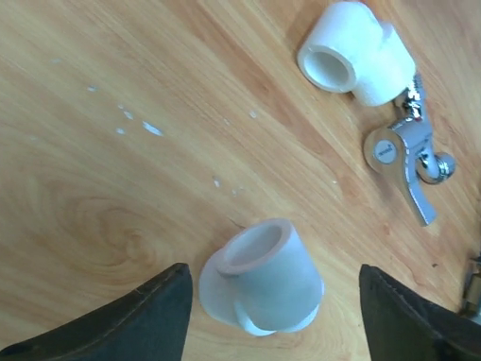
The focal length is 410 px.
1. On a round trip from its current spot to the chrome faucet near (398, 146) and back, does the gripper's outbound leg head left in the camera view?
No
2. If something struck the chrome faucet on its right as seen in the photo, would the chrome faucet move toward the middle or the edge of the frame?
The middle
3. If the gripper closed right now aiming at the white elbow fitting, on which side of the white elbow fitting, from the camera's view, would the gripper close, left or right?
Left
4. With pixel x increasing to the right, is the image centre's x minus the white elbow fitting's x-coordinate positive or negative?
Negative
